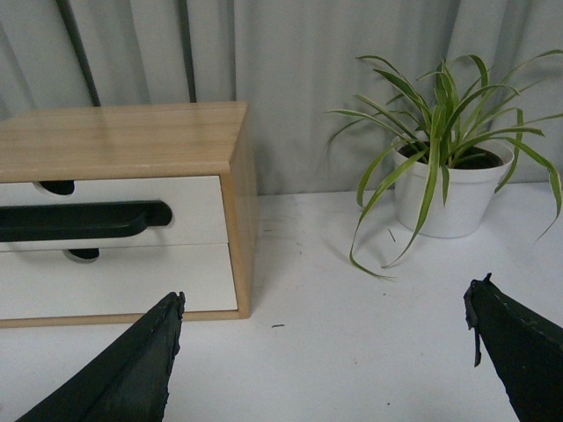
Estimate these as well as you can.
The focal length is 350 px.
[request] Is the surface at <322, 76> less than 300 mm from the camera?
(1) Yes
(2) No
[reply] 2
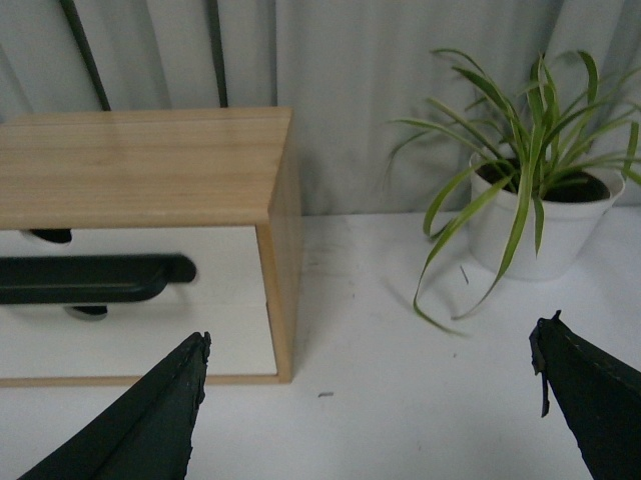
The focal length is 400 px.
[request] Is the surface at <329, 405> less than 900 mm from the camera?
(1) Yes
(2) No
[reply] 1
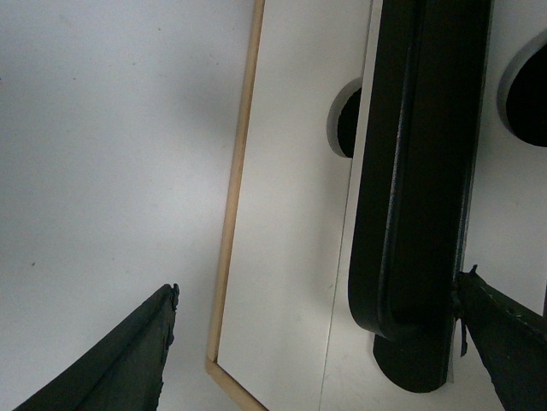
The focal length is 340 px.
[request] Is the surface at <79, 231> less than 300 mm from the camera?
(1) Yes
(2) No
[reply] 1
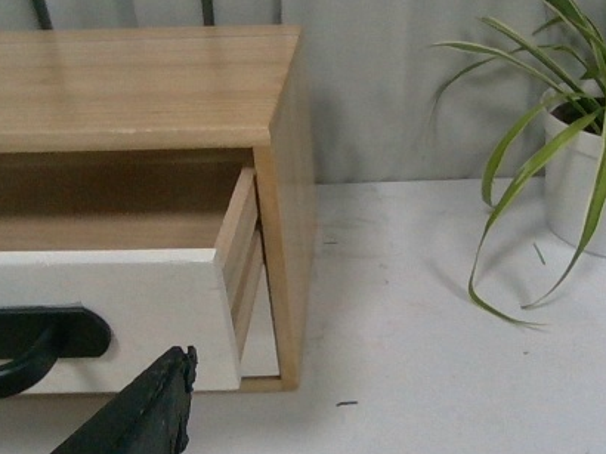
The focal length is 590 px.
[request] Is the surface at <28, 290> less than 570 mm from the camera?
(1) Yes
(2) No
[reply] 1
